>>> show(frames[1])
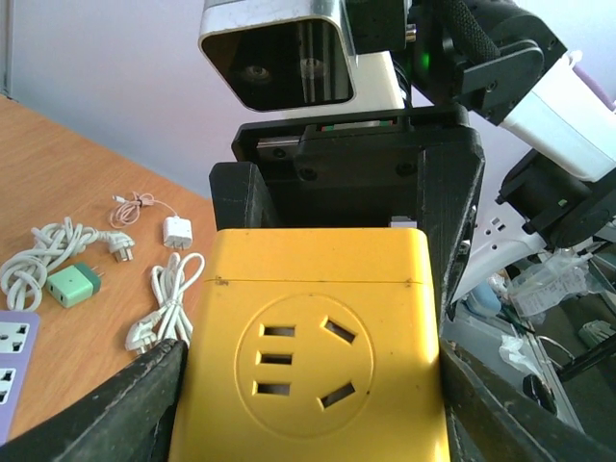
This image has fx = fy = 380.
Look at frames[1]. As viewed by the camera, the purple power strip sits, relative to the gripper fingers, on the left.
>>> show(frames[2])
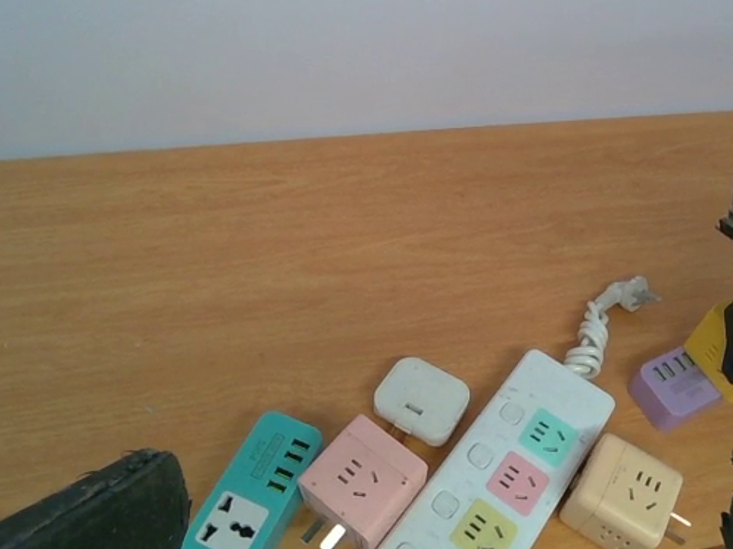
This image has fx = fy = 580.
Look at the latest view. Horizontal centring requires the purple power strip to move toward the left.
